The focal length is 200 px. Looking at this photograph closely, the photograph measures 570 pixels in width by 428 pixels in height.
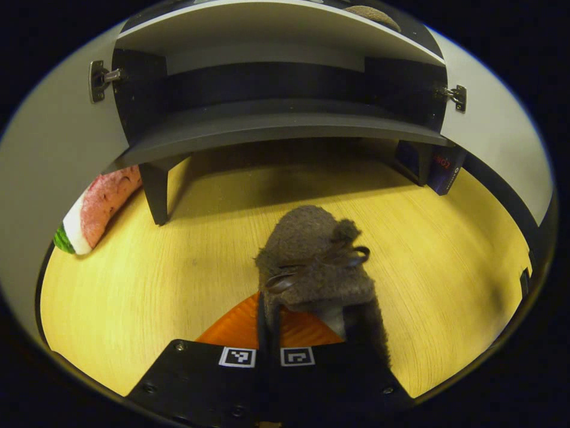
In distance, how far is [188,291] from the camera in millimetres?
149

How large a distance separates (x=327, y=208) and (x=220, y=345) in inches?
8.11

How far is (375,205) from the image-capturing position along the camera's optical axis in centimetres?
24.5

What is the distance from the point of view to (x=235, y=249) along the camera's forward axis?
0.189m

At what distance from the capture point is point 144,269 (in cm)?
15.9

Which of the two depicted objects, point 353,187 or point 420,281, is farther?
point 353,187

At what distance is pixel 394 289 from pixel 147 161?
273 millimetres

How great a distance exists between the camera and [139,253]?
0.566 ft

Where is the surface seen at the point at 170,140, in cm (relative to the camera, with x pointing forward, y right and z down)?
(14.0, -10.3, -7.7)

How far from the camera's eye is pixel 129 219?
8.39 inches

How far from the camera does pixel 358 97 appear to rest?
1.266 ft

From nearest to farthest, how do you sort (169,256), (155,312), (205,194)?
1. (155,312)
2. (169,256)
3. (205,194)

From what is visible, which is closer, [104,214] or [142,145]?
[142,145]

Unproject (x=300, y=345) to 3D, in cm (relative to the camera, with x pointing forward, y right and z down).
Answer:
(7.3, 0.9, 7.3)

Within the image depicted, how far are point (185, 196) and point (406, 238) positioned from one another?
0.306m

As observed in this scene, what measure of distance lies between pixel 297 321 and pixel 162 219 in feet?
0.672

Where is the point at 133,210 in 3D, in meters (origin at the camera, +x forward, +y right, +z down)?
(0.227, -0.231, -0.007)

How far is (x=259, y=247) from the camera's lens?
7.55 inches

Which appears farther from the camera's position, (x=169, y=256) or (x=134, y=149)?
(x=169, y=256)

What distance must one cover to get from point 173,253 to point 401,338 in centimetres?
25.2

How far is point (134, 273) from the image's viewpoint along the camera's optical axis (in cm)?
15.3

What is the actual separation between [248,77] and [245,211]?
0.342m

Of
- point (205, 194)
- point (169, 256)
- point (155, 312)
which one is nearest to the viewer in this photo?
point (155, 312)
